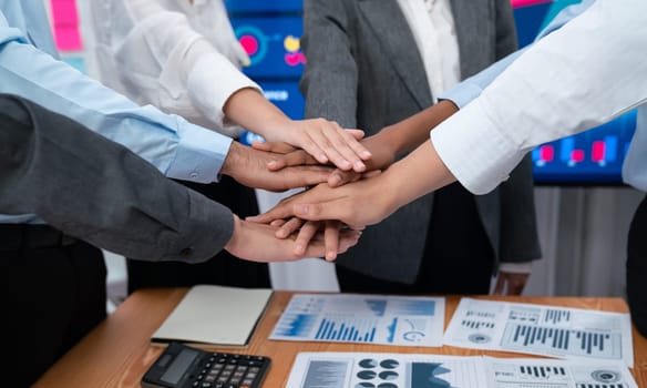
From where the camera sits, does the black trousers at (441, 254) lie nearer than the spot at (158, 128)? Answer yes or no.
no
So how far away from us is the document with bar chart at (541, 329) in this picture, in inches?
56.6in
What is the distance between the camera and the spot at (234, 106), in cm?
163.7cm
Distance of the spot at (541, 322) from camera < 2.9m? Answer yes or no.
yes
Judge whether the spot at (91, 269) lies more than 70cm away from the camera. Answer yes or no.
yes
